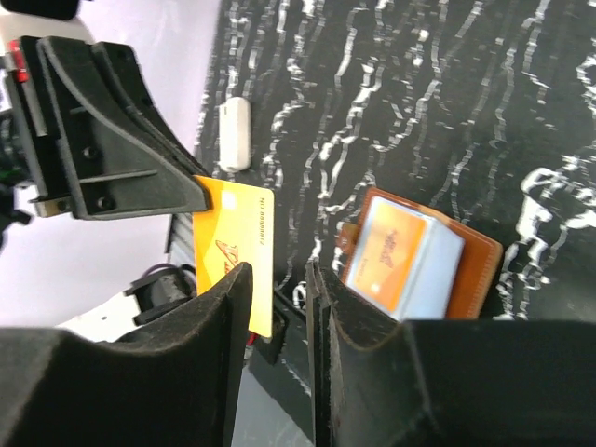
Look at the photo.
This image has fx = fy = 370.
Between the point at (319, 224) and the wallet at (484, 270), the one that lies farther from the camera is the point at (319, 224).
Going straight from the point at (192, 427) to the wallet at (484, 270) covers 22.9 cm.
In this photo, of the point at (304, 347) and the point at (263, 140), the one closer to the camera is the point at (304, 347).
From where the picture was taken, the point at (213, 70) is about 63.2 cm away.
